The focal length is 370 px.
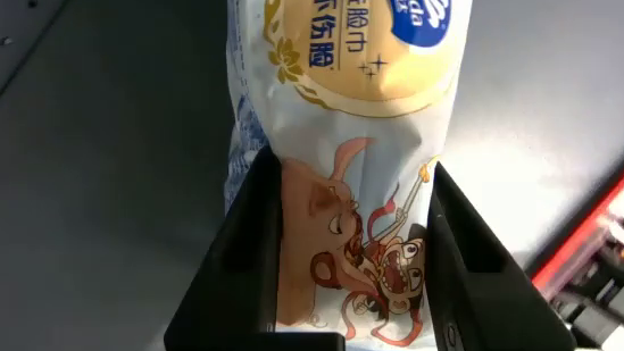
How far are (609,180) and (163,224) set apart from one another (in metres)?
0.236

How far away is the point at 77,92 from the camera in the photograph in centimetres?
20.2

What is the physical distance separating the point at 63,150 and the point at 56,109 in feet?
0.074

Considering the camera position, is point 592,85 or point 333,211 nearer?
point 333,211

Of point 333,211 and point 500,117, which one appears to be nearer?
point 333,211

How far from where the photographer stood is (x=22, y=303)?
0.718 ft

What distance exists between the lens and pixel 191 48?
19.8 cm

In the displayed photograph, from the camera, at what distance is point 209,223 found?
0.684ft

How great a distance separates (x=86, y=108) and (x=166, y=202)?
67 millimetres

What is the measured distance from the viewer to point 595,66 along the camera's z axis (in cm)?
16.9

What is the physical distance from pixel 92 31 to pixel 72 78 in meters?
0.028

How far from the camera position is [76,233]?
0.212 meters

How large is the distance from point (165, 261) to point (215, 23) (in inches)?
5.27

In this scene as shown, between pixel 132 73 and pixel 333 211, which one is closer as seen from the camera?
pixel 333 211

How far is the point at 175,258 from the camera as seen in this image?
21.0 cm

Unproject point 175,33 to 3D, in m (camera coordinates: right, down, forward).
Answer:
(-0.072, -0.075, 0.197)

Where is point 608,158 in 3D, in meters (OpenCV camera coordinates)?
(0.146, -0.008, 0.179)

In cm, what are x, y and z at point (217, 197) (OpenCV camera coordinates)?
(-5.2, 1.2, 20.8)

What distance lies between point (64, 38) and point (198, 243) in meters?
0.131

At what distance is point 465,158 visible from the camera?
0.598ft

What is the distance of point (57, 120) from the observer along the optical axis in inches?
8.07
